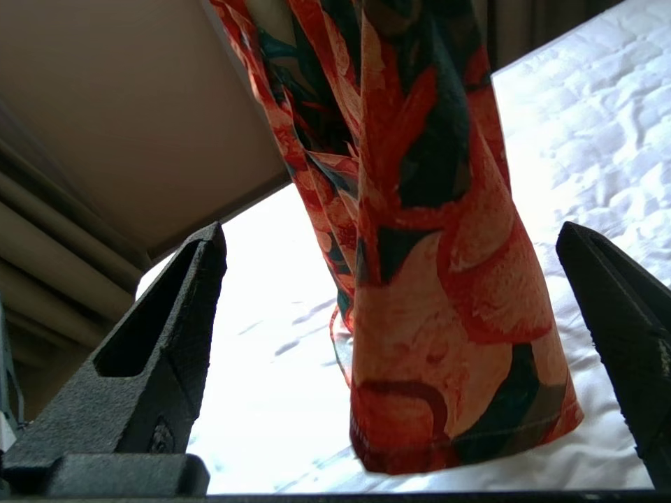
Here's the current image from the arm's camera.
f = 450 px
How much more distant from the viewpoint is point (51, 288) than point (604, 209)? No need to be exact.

Around 0.8 metres

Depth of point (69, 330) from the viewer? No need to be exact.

Around 1.5 metres

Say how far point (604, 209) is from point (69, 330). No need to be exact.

Around 1.6 metres

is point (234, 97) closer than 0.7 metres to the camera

No

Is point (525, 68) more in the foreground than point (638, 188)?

No

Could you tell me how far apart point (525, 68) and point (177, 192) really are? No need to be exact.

Around 1.2 metres

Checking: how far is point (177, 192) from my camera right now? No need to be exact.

Around 1.7 metres

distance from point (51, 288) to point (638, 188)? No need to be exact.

Around 1.6 metres

